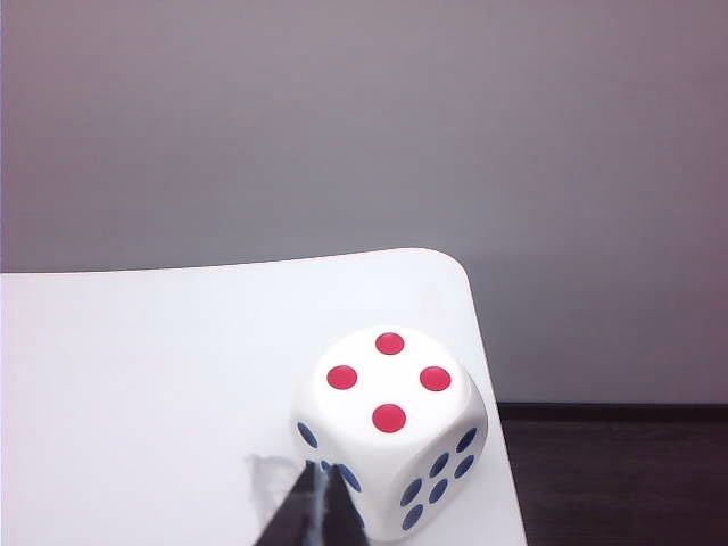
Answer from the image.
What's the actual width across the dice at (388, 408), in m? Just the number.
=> 0.080
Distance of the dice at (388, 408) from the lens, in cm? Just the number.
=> 24.8
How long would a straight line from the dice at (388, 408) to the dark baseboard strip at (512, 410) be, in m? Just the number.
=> 0.930
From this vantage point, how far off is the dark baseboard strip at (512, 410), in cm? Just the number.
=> 110.1
